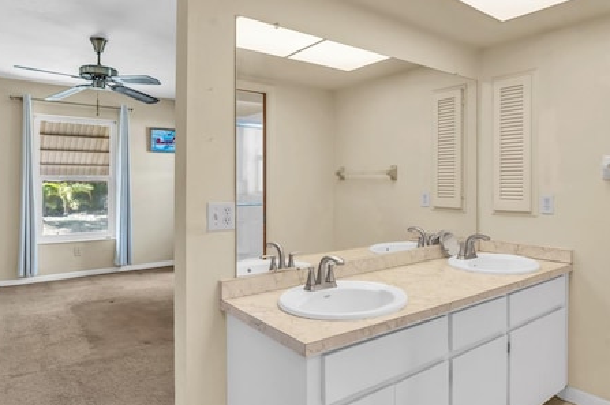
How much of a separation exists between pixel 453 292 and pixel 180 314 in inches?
45.3

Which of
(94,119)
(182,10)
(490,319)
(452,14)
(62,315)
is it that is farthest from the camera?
(94,119)

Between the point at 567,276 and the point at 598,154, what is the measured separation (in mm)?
713

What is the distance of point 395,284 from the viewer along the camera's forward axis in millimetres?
2005

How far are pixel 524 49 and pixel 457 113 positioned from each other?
1.81 feet

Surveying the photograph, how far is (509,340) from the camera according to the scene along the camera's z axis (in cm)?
200

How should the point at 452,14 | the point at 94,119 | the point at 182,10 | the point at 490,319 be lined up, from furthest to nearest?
1. the point at 94,119
2. the point at 452,14
3. the point at 490,319
4. the point at 182,10

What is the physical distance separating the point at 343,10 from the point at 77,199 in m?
5.03

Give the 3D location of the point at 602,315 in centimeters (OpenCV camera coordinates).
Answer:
(166, 63, 233)

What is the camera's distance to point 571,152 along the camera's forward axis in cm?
240

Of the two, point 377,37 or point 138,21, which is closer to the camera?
point 377,37

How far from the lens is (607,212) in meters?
2.27

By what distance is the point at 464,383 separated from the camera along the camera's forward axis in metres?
1.77

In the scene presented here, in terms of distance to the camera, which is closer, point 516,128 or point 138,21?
point 516,128

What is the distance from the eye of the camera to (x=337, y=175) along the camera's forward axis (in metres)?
2.27

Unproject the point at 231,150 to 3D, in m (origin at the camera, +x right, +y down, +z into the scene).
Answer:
(-0.30, -0.22, 1.72)

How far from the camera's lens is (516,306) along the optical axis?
2.05m

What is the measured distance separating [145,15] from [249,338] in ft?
8.62

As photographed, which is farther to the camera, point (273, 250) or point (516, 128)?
point (516, 128)

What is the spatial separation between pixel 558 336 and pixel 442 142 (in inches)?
51.2

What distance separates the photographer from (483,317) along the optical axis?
1.86m

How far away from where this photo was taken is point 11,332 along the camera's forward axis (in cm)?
358

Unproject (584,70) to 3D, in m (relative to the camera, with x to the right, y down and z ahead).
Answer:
(1.58, -0.75, 2.33)
